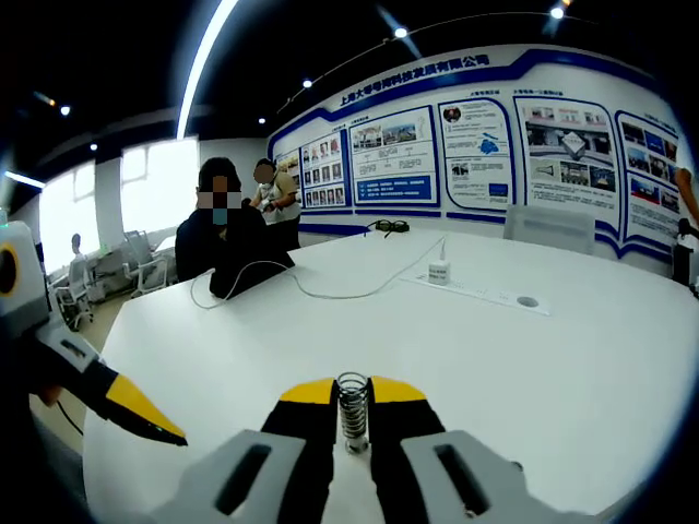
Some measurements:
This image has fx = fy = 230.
est. distance the surface at (502, 412) to the surface at (198, 399) ... 28 cm
small coil spring position in the image ... (350, 407)
